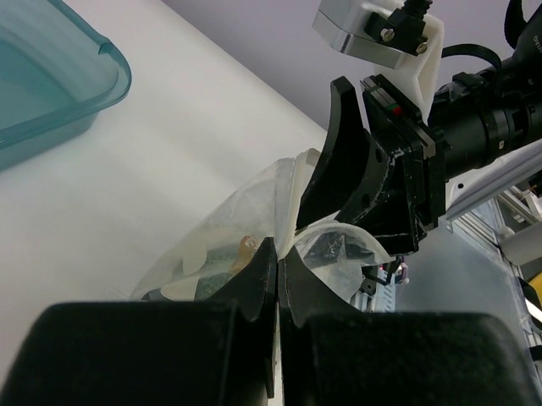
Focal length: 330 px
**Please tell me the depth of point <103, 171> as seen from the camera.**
Around 393 mm.

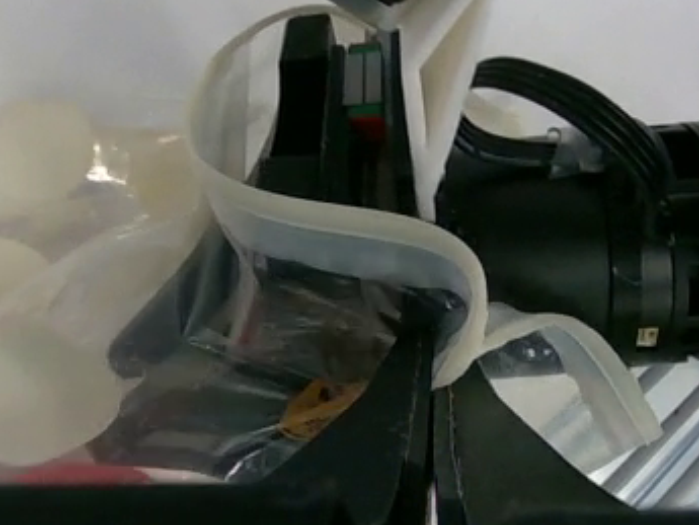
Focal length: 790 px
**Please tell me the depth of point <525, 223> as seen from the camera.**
Around 160 mm.

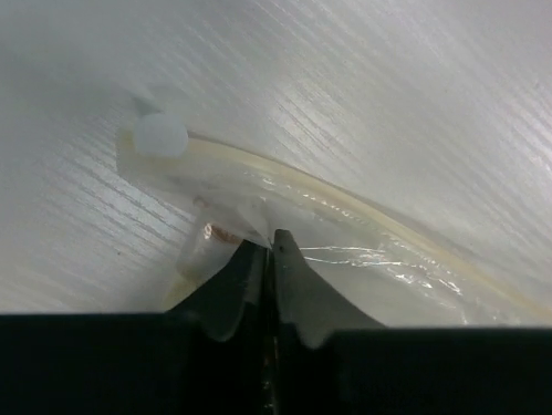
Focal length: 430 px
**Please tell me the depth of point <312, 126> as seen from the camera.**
Around 140 mm.

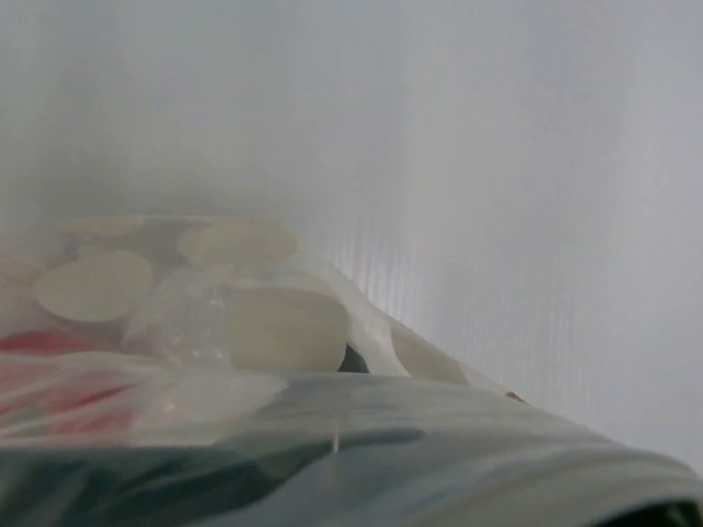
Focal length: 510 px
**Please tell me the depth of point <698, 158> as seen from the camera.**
Around 296 mm.

